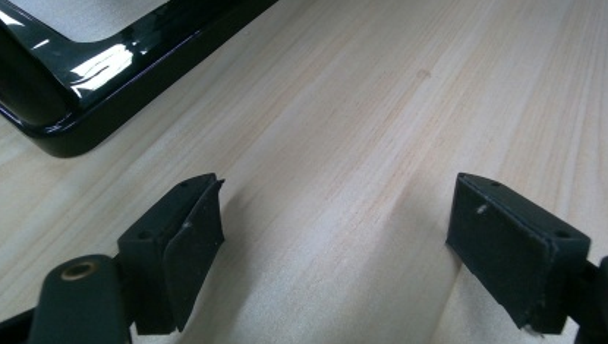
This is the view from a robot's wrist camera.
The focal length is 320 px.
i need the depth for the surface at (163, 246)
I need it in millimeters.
63 mm
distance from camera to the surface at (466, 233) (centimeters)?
8.0 cm
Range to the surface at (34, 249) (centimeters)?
10.1 cm
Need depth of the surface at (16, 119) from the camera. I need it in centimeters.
10.8 cm
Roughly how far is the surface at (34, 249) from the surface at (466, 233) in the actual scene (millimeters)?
129 mm
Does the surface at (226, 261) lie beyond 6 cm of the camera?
Yes
